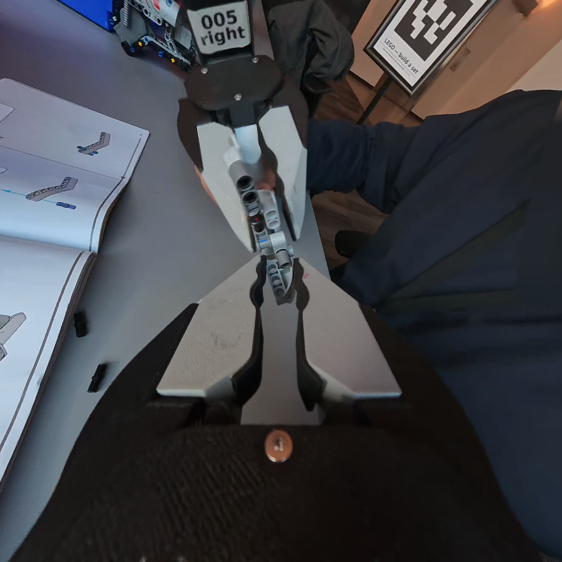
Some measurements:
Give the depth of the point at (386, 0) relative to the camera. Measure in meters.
3.697 m.
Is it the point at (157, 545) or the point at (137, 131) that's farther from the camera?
The point at (137, 131).
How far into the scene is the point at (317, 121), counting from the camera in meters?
0.334 m.
